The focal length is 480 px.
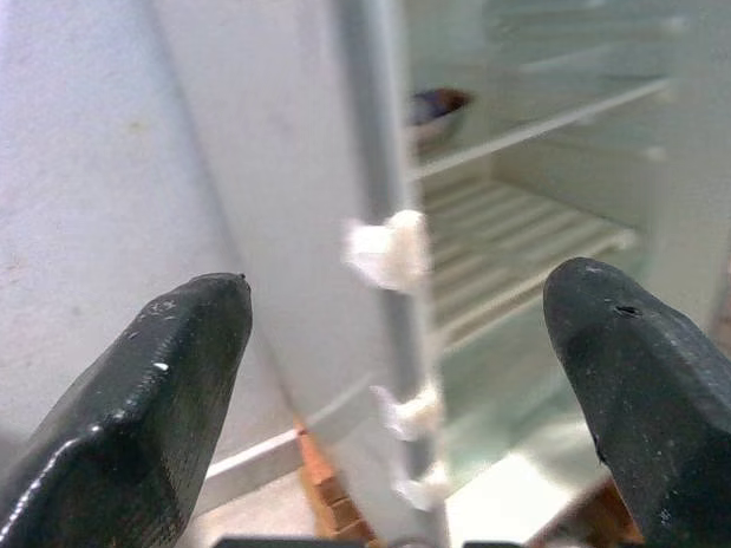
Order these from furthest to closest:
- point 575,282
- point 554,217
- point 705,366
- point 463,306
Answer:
1. point 554,217
2. point 463,306
3. point 575,282
4. point 705,366

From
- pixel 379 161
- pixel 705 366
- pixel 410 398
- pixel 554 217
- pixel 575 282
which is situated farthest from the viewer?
pixel 554 217

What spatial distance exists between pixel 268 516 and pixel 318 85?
0.841m

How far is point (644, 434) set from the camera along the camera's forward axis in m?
0.068

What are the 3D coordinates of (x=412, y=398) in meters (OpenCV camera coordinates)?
(0.033, 0.087, 0.333)

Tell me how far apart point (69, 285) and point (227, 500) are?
496 millimetres

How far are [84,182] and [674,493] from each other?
0.676 m

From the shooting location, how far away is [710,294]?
1.766 feet

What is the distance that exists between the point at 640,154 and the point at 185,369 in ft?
1.971

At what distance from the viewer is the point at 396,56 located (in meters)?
0.219

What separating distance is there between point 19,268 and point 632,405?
71.5cm

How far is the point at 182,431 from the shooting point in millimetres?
69

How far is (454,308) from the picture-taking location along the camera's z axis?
1.565 feet

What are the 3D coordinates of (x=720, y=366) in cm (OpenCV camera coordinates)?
(4.6, 1.2, 6.1)

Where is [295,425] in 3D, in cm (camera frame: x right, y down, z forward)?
(-12.9, 28.2, 89.3)

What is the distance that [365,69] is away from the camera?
0.214m

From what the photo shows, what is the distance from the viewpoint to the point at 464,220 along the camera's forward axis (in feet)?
2.077

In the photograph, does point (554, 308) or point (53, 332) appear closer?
point (554, 308)

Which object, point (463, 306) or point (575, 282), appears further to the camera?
point (463, 306)

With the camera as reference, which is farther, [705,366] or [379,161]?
[379,161]

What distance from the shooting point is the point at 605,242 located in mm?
536

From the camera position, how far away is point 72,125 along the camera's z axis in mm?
568

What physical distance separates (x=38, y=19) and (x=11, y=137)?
133 millimetres
